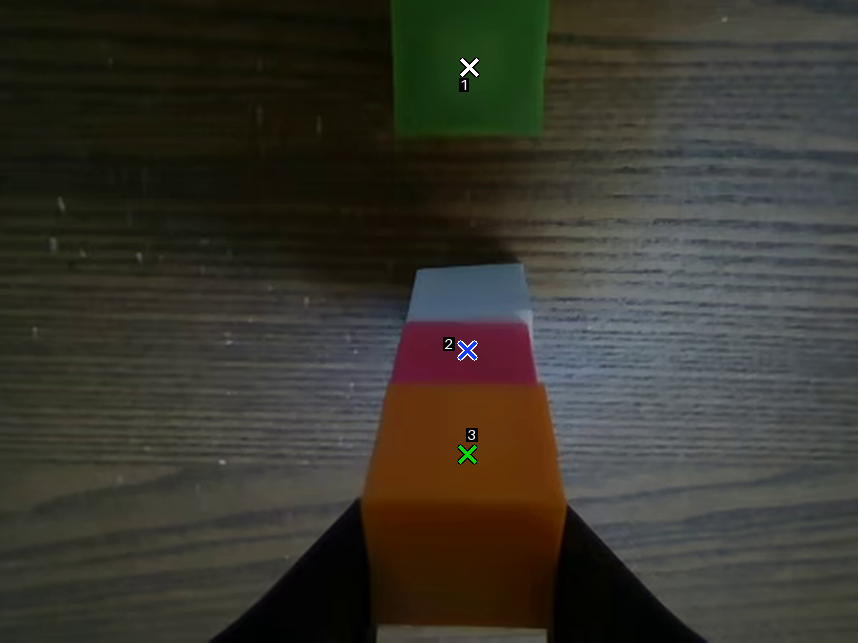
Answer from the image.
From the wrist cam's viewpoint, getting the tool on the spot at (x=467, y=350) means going up.
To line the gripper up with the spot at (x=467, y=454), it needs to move 0.2 centimetres right.
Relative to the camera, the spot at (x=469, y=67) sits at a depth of 9.7 centimetres.
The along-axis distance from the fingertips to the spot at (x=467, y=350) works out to 2.2 centimetres.
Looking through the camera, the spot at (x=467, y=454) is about 8.2 centimetres away.
